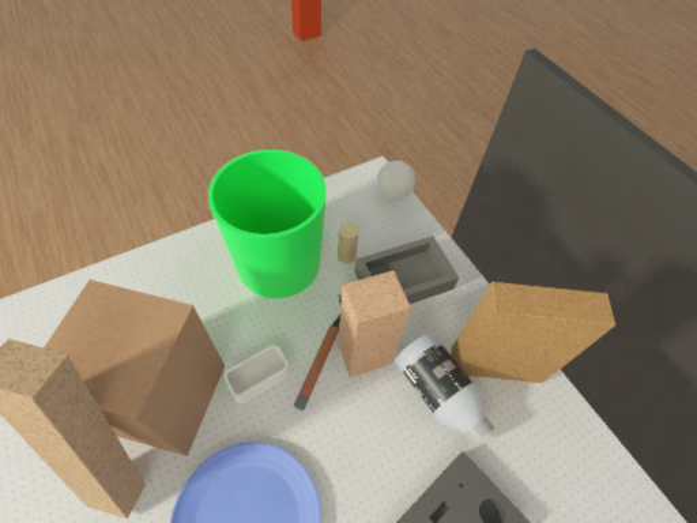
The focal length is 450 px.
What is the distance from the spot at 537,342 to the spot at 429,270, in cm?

19 centimeters

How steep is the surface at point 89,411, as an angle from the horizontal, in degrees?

90°

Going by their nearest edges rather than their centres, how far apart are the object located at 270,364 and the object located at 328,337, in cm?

2 centimeters

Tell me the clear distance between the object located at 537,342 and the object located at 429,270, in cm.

7 centimeters

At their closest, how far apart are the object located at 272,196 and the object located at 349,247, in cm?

2 centimeters

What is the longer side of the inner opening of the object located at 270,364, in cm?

6 centimeters

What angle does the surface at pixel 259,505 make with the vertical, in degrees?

90°

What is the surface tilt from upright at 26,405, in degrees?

13°

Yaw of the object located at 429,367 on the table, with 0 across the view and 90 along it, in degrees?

56°

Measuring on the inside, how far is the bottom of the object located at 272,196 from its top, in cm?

14 centimeters

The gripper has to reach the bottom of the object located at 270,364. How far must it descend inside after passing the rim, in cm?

2 centimeters

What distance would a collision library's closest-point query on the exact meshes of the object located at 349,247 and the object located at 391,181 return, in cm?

9 centimeters

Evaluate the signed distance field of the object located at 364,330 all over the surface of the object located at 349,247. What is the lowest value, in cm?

11 centimeters

